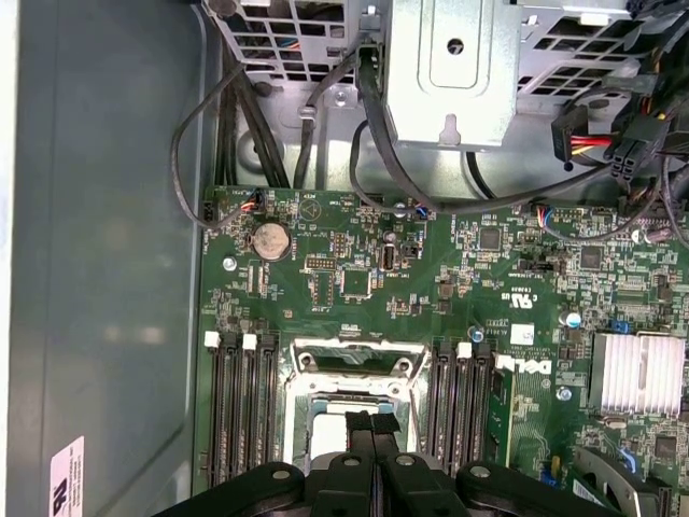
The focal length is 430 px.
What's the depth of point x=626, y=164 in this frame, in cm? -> 15.3 centimetres
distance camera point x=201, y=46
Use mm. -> 229 millimetres
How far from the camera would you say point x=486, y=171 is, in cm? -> 25.2 centimetres
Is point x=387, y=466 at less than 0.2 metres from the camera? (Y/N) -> Y
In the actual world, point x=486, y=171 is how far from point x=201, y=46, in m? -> 0.175 metres
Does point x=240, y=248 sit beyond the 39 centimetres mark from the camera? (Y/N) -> N
